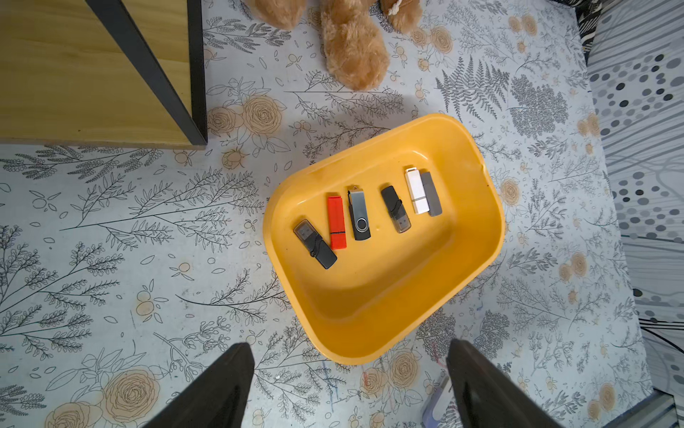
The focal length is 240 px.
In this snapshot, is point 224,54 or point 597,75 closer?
point 224,54

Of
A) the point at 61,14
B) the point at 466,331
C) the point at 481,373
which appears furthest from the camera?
the point at 466,331

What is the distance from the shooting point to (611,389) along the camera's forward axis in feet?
1.362

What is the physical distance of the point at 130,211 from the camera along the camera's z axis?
8.49 inches

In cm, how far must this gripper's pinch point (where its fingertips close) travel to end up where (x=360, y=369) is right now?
21.0

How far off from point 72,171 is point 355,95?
284 mm

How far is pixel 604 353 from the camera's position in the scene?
0.418 meters

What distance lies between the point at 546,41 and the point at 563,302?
44.1 centimetres

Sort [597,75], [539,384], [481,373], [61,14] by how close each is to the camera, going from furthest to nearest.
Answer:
[597,75]
[539,384]
[61,14]
[481,373]

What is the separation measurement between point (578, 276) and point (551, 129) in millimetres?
245

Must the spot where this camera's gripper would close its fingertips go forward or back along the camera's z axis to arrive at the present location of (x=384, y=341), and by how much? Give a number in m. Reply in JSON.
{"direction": "forward", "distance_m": 0.127}

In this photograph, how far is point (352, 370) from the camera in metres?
0.269

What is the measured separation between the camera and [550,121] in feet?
1.412

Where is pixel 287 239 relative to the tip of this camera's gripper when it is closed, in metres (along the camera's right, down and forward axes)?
(-0.061, -0.026, 0.161)

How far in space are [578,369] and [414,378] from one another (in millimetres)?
317

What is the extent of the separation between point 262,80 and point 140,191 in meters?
0.158

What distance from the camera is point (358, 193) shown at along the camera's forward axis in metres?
0.276

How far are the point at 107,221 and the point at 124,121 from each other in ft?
0.273

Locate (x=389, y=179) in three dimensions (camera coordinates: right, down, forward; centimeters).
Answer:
(5.7, -4.2, 30.4)

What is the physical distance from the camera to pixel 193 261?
0.748 ft

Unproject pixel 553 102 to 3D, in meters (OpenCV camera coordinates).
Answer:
(0.381, -0.191, 0.439)

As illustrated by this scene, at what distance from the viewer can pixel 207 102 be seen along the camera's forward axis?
9.64 inches

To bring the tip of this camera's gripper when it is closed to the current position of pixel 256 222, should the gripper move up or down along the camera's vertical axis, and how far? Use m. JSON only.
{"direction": "up", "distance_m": 0.043}

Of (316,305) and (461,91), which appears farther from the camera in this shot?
(461,91)

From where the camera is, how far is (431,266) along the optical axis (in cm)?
30.4

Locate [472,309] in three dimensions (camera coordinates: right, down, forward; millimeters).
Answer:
(174, 121, 330)

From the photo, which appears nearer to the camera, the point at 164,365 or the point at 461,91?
the point at 164,365
